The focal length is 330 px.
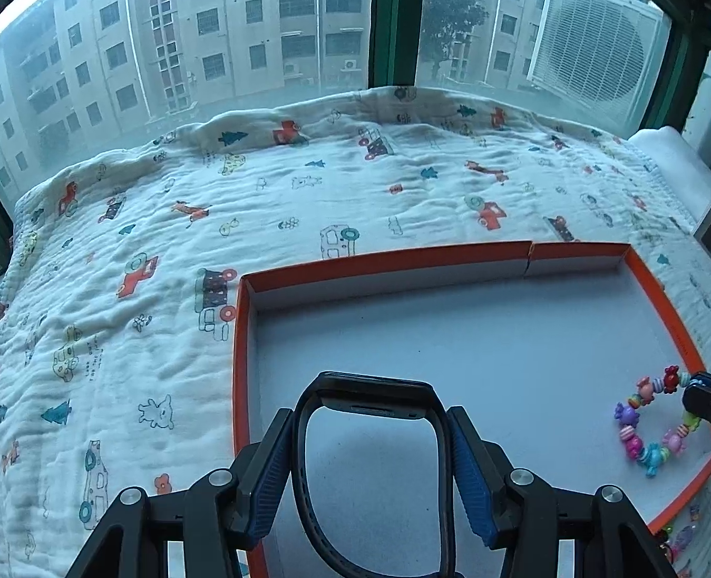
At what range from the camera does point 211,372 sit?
164 millimetres

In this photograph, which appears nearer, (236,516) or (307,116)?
(236,516)

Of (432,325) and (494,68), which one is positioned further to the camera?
(494,68)

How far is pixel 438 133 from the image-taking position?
0.327 meters

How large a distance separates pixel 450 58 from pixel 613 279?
32.9 cm

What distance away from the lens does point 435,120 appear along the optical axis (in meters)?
0.342

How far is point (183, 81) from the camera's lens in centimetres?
28.0

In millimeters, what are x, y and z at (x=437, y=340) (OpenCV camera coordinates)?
(46, 28, 175)

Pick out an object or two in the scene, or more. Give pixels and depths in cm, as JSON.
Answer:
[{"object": "black watch", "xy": [375, 401], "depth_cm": 11.0}, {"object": "orange-rimmed box lid", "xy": [475, 258], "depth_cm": 19.2}]

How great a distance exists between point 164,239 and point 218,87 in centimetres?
20.8

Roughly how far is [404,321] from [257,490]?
13.1 cm

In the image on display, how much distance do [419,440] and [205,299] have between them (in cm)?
15.3

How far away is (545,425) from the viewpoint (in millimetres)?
140

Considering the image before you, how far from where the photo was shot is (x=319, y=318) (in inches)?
7.27

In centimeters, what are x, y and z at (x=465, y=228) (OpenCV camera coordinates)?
(8.4, -4.8, 23.8)

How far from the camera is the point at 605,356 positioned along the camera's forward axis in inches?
6.48

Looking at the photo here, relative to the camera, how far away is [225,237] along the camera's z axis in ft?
0.750

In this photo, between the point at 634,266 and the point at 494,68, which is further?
the point at 494,68
